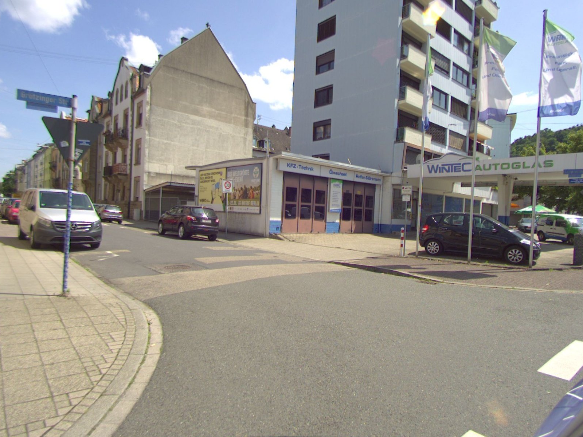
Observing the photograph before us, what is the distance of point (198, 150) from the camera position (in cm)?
3672

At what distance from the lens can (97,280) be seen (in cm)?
699

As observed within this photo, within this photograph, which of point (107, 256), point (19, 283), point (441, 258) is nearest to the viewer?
point (19, 283)

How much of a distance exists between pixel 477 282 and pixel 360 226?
46.7 ft

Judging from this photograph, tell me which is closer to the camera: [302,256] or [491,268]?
[491,268]

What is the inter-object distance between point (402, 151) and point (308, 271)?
1699 centimetres

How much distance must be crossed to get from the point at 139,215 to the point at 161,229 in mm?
16508

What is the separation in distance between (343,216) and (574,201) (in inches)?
1489

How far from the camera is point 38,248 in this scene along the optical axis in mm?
10853

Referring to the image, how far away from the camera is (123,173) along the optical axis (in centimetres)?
3645

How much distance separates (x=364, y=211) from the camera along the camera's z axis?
77.2ft

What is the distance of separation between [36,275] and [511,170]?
20.3 m

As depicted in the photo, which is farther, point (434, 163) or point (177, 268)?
point (434, 163)

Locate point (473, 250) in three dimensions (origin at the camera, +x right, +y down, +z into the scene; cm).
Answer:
(627, 104, 1254)

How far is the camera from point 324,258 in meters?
12.5

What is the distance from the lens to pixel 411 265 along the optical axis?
420 inches

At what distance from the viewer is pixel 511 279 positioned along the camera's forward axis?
30.1 feet

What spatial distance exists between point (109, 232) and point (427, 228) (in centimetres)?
1474

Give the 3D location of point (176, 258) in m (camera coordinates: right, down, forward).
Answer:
(-3.23, 1.09, 10.12)

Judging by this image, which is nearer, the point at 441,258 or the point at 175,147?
the point at 441,258

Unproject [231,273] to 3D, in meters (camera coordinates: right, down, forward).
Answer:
(-1.38, 1.21, 8.28)

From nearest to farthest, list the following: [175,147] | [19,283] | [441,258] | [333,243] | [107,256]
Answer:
[19,283], [107,256], [441,258], [333,243], [175,147]

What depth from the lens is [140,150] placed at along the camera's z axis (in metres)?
33.9
